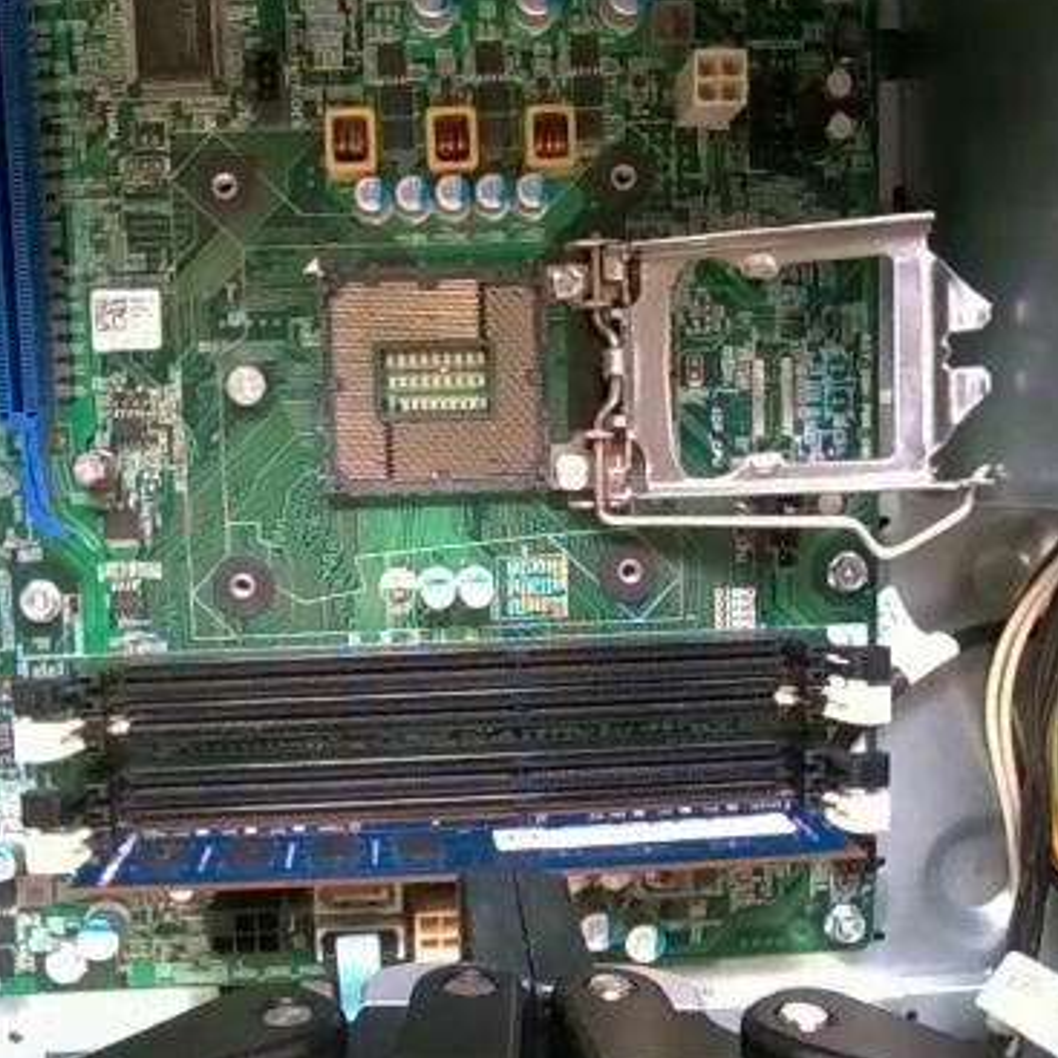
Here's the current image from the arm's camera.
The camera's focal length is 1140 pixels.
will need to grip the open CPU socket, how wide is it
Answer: 4.0 cm
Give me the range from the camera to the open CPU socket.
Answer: 21.8 cm
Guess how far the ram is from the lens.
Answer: 20.5 cm
